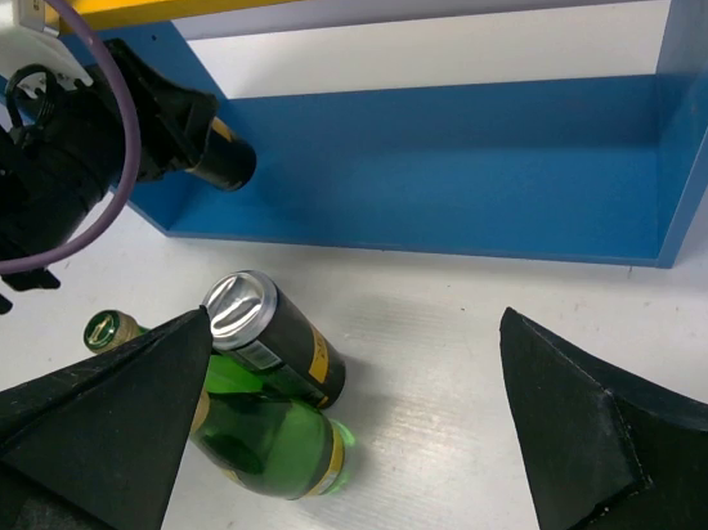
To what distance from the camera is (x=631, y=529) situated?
2.80 inches

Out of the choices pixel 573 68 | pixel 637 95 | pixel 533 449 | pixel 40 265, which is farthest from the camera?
pixel 573 68

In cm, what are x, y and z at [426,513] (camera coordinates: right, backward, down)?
(5.3, -36.6, 18.1)

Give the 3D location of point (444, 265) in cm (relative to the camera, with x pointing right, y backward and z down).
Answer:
(8.2, -45.4, 0.1)

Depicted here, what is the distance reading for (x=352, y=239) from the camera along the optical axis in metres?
0.492

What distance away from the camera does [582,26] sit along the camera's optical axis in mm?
529

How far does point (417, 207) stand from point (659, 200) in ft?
0.670

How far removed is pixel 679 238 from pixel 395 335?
229 millimetres

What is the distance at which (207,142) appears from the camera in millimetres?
419

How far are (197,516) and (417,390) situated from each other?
0.211 meters

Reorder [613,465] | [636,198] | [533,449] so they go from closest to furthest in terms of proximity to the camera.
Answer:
[613,465] < [533,449] < [636,198]

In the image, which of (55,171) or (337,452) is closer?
(55,171)

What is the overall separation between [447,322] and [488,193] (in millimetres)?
128

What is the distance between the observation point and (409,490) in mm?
377

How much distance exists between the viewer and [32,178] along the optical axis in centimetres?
29.9

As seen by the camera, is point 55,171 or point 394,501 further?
point 394,501

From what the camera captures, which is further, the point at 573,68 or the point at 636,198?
the point at 573,68

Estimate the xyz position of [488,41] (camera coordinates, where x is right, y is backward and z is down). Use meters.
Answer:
(0.152, -0.564, -0.253)

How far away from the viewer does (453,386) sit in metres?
0.402

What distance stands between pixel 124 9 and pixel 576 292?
0.372 m

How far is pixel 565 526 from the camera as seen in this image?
95 millimetres

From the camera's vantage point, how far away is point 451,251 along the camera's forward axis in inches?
17.87

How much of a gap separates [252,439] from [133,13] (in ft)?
0.838
